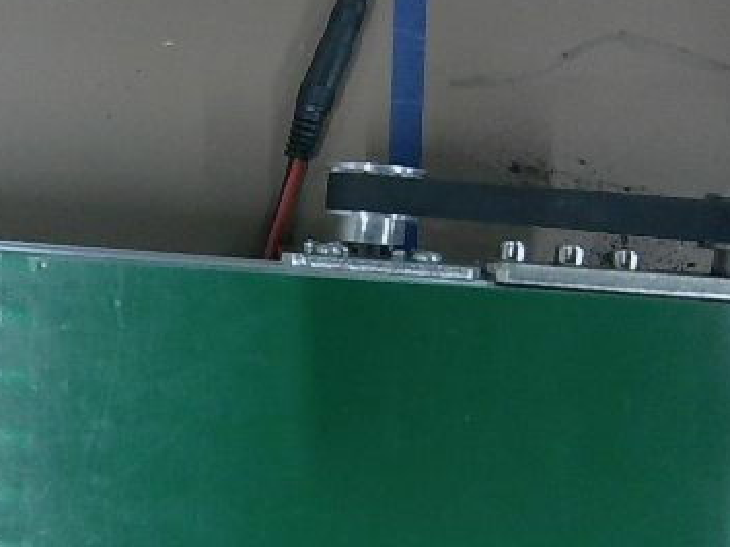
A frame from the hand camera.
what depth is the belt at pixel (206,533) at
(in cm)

That's 23.4 cm.

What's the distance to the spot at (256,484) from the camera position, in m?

Looks like 0.235 m.

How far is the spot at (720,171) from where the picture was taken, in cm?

Approximately 31.4 cm.

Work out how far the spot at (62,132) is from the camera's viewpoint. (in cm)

Estimated at 28.6 cm.

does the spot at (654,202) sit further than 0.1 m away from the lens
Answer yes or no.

yes

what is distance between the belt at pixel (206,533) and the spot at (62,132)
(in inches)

My estimate is 5.2 in.

